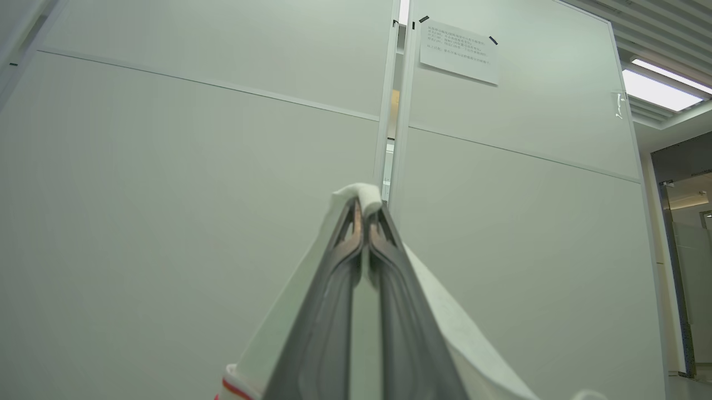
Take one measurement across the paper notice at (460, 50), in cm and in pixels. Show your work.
Real size ≈ 29.0 cm
Edges: (419, 39), (498, 62)
Size in pixels = √((498 − 419)² + (62 − 39)²) = 82 px
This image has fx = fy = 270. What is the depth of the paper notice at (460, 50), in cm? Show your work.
Depth = focal length × real size ÷ size in pixels = 270 × 29.0 ÷ 82 = 95.5 cm
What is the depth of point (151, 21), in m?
0.74
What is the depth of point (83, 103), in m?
0.67
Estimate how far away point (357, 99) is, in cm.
80.3
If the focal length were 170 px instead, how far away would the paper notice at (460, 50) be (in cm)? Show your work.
Depth = focal length × real size ÷ size in pixels = 170 × 29.0 ÷ 82 = 60.1 cm
